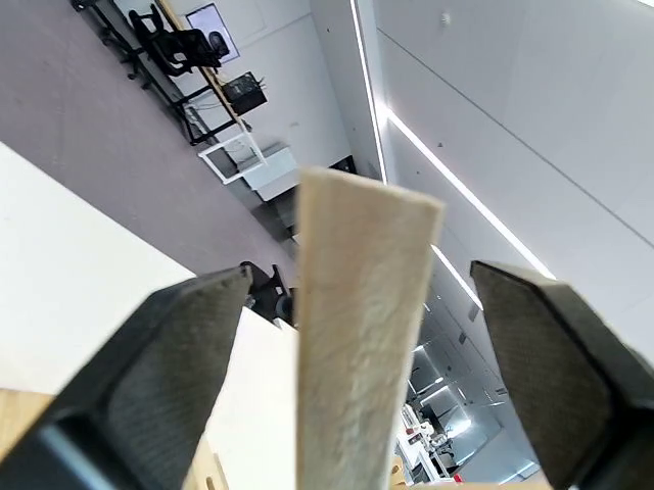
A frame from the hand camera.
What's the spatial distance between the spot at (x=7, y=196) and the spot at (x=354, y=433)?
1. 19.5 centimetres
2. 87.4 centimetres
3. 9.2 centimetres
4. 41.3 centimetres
4. 41.3 centimetres
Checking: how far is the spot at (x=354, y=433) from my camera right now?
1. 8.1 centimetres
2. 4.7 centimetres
1. 8.1 centimetres
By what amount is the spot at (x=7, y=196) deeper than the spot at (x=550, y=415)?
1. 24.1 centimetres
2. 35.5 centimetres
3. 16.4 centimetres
1. 24.1 centimetres
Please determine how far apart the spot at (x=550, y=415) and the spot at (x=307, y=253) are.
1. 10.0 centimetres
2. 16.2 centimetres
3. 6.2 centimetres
3. 6.2 centimetres
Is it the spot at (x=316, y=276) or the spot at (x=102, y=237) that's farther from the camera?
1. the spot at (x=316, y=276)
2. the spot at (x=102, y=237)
2. the spot at (x=102, y=237)
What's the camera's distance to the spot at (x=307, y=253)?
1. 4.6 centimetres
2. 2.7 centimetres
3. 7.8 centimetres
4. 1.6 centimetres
3. 7.8 centimetres
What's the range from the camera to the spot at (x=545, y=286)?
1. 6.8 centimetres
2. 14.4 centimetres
1. 6.8 centimetres
